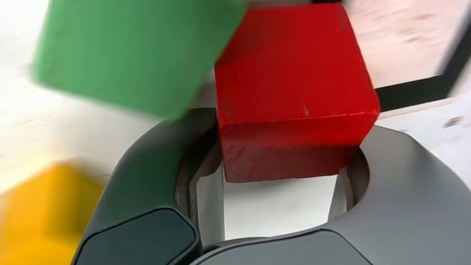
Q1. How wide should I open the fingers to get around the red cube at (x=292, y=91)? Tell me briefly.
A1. 3.9 cm

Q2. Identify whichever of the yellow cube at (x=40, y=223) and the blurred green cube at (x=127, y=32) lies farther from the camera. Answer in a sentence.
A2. The farther one is the yellow cube.

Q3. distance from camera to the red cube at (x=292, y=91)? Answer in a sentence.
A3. That's 8.2 cm.

